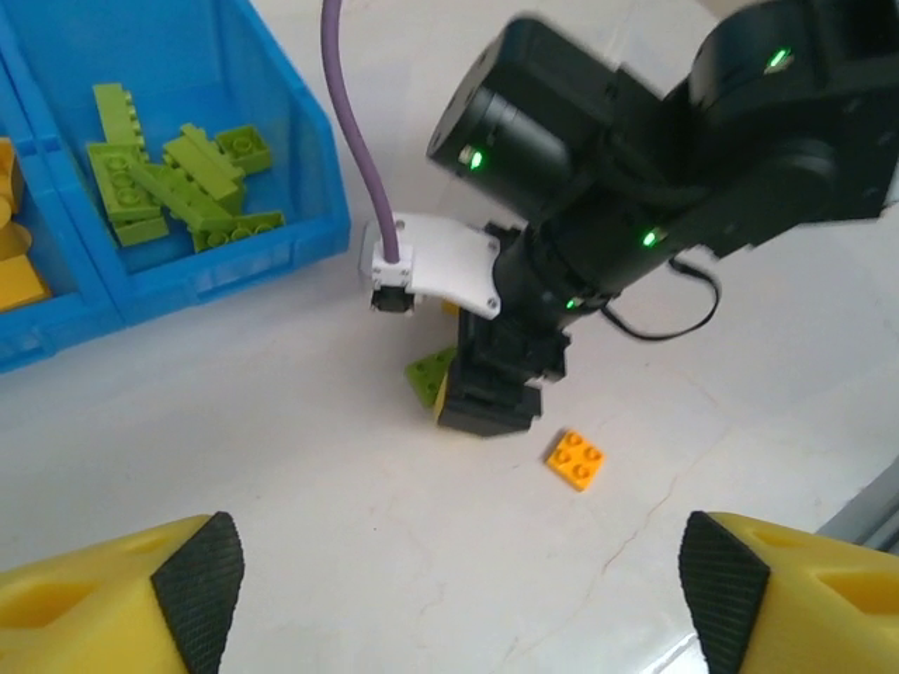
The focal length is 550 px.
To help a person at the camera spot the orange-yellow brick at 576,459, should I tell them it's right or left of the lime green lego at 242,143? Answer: right
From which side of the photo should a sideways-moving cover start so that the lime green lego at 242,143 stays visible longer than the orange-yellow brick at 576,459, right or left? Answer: right
